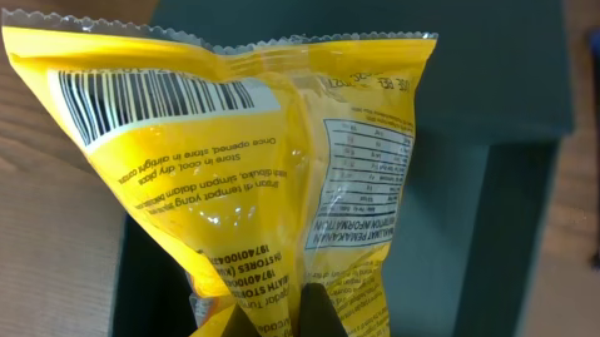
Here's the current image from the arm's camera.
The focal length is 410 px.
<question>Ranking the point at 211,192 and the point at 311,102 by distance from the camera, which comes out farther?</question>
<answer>Comparing the point at 211,192 with the point at 311,102, the object at greater depth is the point at 311,102.</answer>
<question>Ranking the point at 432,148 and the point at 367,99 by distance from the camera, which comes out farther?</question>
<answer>Comparing the point at 432,148 with the point at 367,99, the object at greater depth is the point at 432,148.</answer>
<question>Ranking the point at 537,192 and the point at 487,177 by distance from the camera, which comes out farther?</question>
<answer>Comparing the point at 537,192 with the point at 487,177, the object at greater depth is the point at 487,177.</answer>
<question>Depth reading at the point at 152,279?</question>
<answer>In this image, the depth of the point at 152,279 is roughly 24.7 centimetres.</answer>
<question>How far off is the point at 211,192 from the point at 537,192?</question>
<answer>The real-world distance between the point at 537,192 and the point at 211,192 is approximately 17.1 centimetres.</answer>
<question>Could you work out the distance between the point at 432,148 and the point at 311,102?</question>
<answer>The vector from the point at 432,148 to the point at 311,102 has a length of 18.0 centimetres.</answer>
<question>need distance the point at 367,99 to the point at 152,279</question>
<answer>Measured in 3D, the distance from the point at 367,99 to the point at 152,279 is 19.5 centimetres.</answer>
